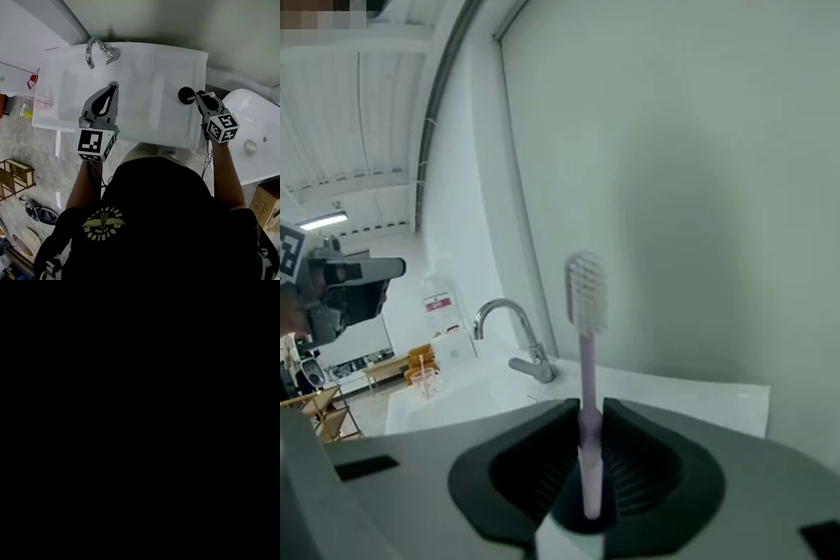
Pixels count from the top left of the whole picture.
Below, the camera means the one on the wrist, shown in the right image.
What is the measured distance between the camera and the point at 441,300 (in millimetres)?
1552

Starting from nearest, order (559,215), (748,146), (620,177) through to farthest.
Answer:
(748,146) → (620,177) → (559,215)

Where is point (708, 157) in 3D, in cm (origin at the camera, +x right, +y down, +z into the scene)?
(27.8, -24.5, 31.9)

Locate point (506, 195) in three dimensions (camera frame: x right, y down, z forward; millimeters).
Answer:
(-225, -349, 846)

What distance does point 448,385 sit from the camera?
0.702 meters

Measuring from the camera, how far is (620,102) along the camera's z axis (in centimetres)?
43.6

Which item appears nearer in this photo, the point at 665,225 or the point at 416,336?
the point at 665,225

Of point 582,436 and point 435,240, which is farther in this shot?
point 435,240

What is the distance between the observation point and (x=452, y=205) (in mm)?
1227

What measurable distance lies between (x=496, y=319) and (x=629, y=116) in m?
0.890

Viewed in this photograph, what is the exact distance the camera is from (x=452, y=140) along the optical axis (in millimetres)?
1078

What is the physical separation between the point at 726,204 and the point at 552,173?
0.555 m

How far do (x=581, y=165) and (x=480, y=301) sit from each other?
0.842m

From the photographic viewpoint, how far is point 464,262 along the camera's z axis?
120.6 centimetres

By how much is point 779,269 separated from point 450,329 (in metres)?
1.868

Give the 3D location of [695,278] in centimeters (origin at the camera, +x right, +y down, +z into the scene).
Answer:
(28.4, -0.8, 38.6)

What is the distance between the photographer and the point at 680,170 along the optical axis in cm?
36.8

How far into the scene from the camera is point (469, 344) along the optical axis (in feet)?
5.248

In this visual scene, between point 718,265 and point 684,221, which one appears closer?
point 718,265

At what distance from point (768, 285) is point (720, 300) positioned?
0.097 meters

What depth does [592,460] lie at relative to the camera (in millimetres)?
91

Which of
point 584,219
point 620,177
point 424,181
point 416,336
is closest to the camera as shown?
point 620,177

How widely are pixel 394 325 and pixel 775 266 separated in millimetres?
5010
